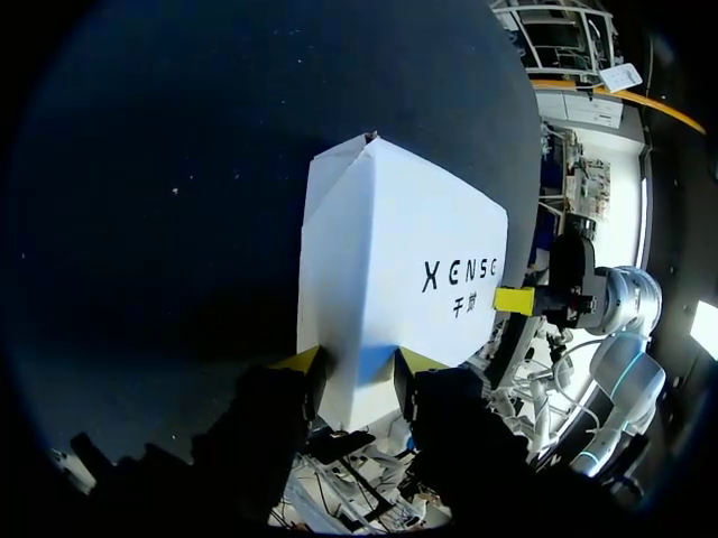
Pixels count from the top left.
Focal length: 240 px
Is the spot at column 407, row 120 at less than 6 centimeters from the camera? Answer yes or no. No
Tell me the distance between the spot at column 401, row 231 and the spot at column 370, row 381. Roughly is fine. Approximately 7 centimeters
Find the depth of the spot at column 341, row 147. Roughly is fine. Approximately 9 centimeters
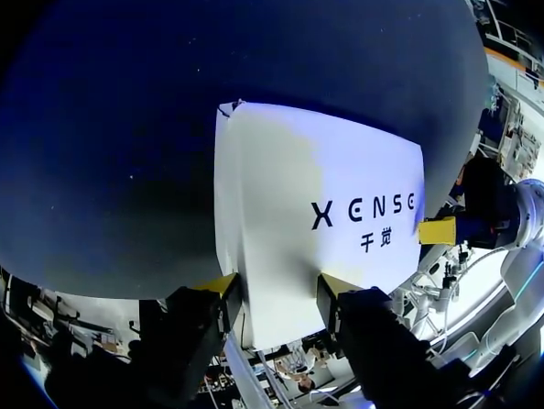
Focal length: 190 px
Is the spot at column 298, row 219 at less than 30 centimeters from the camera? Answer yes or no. Yes
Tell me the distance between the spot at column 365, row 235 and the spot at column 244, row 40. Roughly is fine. Approximately 16 centimeters
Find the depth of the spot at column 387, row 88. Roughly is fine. Approximately 14 centimeters
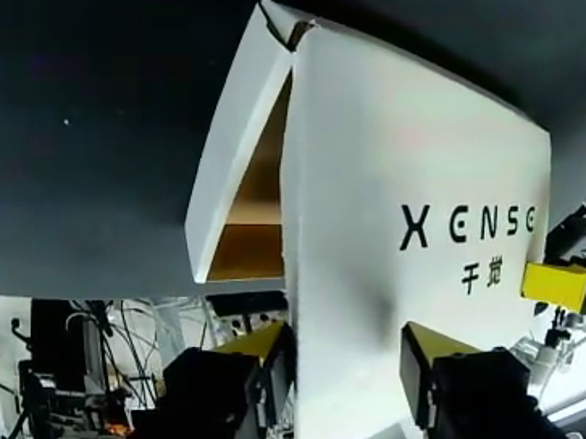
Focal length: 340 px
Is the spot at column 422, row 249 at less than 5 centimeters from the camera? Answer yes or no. No
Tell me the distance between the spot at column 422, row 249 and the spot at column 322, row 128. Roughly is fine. Approximately 6 centimeters
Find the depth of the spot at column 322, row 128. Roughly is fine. Approximately 9 centimeters
